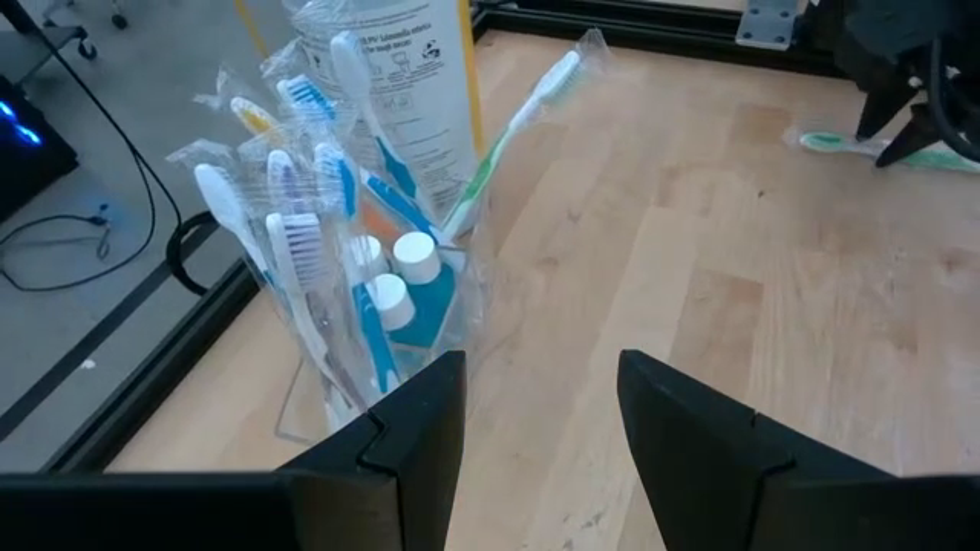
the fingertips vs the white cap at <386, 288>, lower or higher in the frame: lower
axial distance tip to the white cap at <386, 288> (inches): 5.4
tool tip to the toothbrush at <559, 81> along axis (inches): 8.1
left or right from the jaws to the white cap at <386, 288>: left
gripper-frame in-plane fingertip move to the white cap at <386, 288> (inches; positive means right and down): (-2.5, 1.3)
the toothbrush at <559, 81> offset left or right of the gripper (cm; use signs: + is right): 2.6
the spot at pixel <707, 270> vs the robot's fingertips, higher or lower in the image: higher
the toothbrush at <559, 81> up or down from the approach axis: up
